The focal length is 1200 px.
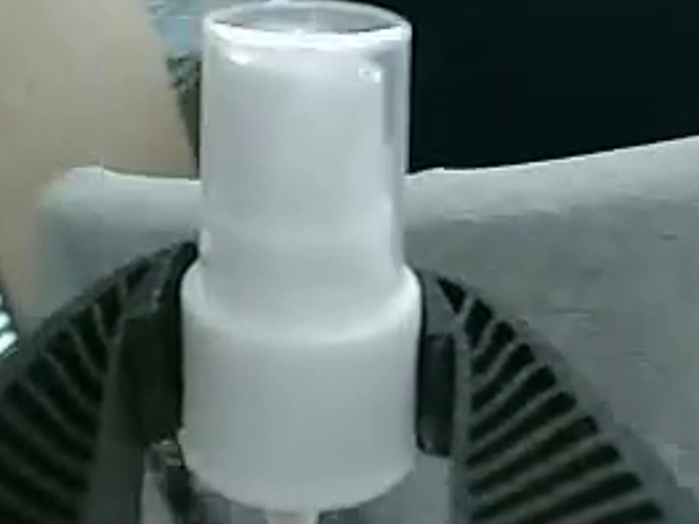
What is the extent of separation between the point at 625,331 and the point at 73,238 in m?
0.283

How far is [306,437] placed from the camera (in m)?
0.129

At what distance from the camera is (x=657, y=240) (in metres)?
0.517

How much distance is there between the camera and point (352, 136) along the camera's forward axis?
0.121 m

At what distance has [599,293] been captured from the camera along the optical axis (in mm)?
534

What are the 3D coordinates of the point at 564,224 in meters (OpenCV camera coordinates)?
(0.094, -0.016, 0.524)

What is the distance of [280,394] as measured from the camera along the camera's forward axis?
12.8cm

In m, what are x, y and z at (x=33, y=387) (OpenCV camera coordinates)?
(-0.028, 0.011, 0.109)

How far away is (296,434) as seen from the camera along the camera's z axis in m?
0.129

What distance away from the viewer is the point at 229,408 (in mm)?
130

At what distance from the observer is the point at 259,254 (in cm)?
12.4

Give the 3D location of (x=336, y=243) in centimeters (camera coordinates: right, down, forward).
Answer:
(-0.1, -0.2, 12.4)

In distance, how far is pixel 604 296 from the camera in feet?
1.753

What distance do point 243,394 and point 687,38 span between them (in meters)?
0.755

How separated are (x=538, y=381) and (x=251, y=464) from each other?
35mm

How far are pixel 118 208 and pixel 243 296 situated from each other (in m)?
0.506
